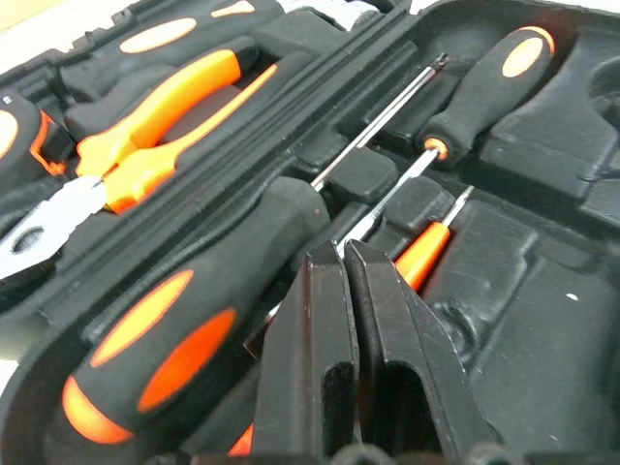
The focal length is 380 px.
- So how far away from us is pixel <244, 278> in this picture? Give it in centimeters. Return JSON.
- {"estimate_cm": 10.6}
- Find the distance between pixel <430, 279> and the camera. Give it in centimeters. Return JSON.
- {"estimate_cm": 10.8}
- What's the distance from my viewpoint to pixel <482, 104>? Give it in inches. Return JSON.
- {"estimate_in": 5.7}
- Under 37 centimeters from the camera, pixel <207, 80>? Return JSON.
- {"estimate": true}
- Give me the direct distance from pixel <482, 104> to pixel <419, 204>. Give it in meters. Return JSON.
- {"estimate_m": 0.055}
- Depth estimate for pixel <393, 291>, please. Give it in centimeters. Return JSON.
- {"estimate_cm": 7.1}
